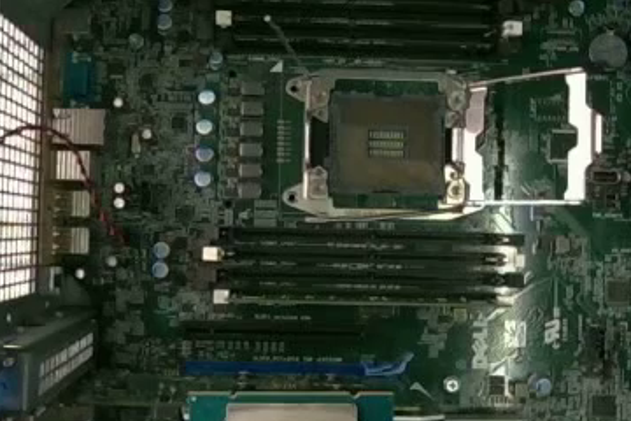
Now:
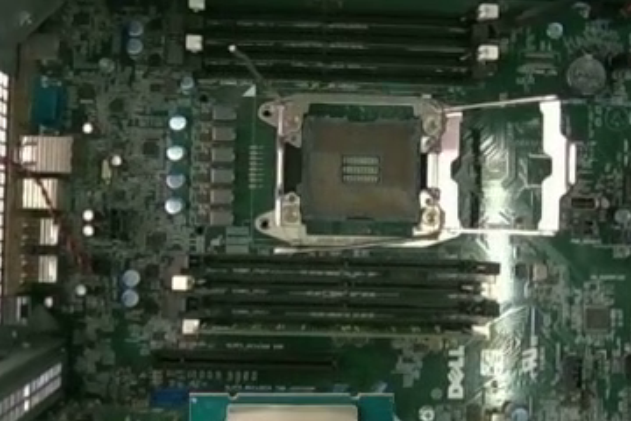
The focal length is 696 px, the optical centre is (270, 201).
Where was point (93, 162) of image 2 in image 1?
[123, 136]
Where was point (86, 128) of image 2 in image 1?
[117, 103]
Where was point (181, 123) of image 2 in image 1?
[210, 98]
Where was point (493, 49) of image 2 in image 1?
[517, 25]
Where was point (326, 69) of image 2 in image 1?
[352, 45]
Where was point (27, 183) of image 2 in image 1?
[61, 154]
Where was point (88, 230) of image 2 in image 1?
[119, 203]
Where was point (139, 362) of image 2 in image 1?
[168, 333]
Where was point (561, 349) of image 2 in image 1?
[584, 321]
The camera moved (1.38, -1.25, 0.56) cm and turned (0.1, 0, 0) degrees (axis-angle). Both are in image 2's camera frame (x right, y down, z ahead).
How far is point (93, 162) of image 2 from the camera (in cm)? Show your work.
Same point in image 1: (123, 136)
Lens distortion: small
With the camera's turn undone = (123, 136) rotated by (-0.1, 0, 0) degrees = (123, 137)
Parallax in x = 123 - 93 = 30 px
Pixels from centre = 123 - 270 = -147 px
Depth = (focal length * move right - pixels from centre * move ahead) / parallax = (696 * 1.38 - (-147) * 0.56) / 30 = (960.48 - (-82.32)) / 30 = 1042.8 / 30 = 34.8 cm
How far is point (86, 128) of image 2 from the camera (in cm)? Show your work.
Same point in image 1: (117, 103)
Lens distortion: small
With the camera's turn undone = (117, 103) rotated by (-0.1, 0, 0) degrees = (117, 104)
Parallax in x = 117 - 86 = 31 px
Pixels from centre = 117 - 270 = -153 px
Depth = (focal length * move right - pixels from centre * move ahead) / parallax = (696 * 1.38 - (-153) * 0.56) / 31 = (960.48 - (-85.68)) / 31 = 1046.16 / 31 = 33.7 cm
